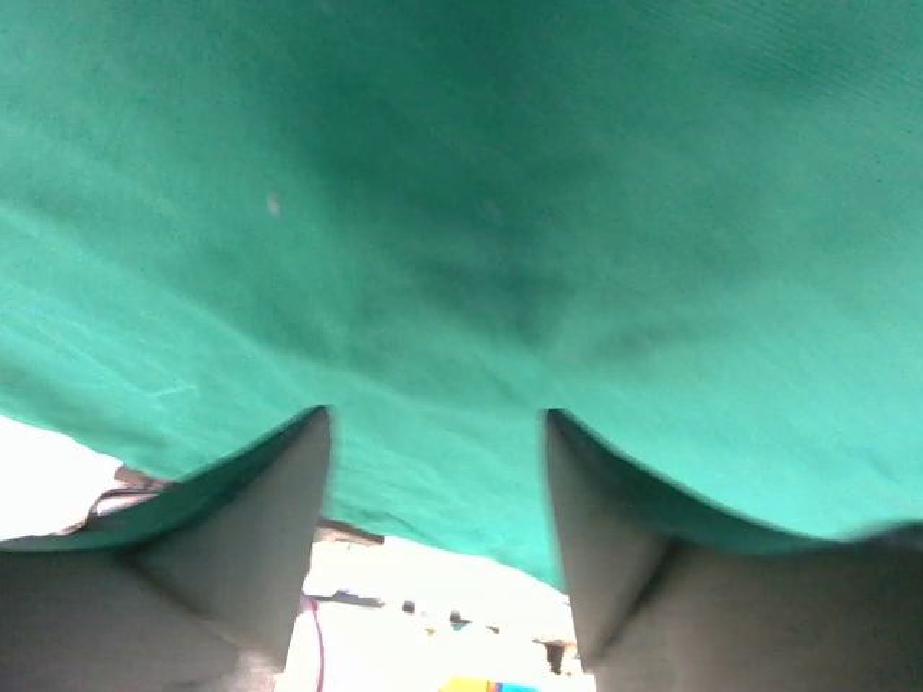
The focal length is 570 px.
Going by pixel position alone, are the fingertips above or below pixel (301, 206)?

In the image, the fingertips are below pixel (301, 206).

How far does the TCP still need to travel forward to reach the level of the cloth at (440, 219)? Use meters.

Close to 0.007 m.

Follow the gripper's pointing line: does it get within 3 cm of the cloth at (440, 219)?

No

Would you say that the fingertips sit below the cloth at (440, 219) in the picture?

Yes.

